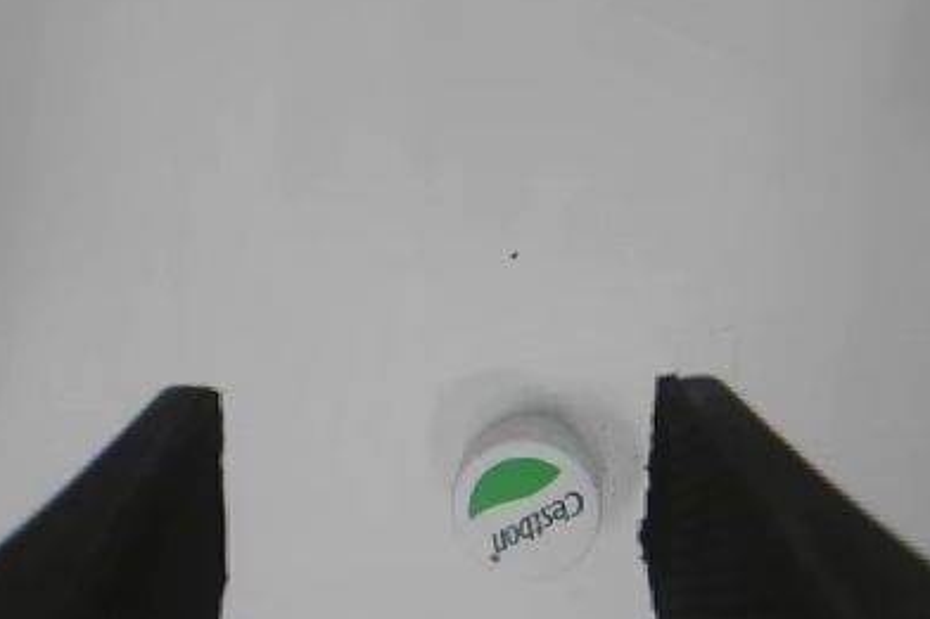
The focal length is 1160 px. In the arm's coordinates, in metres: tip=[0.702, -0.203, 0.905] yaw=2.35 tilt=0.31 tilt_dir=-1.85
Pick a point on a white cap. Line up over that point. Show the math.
White cap: pixel (525, 492)
Going straight down, the gripper lands at: (519, 253)
Error right in the image ≈ 0.003 m
Error up in the image ≈ -0.047 m
Image right, in the arm's axes = (cos(yaw), sin(yaw)) = (cos(2.35), sin(2.35)) = (-0.703, 0.711)
Image up, in the arm's axes = (-sin(yaw), cos(yaw)) = (-0.711, -0.703)
Move = error right × image right + error up × image up = 0.003 × (-0.703, 0.711) + (-0.047) × (-0.711, -0.703) = (0.031, 0.035) m
Target = tip + move = (0.702, -0.203) + (0.031, 0.035) = (0.733, -0.168) m
Distance to move = √(0.031² + 0.035²) = 0.047 m
Lined up before moving (within 0.02 m)? 0.047 ≥ 0.02, so no
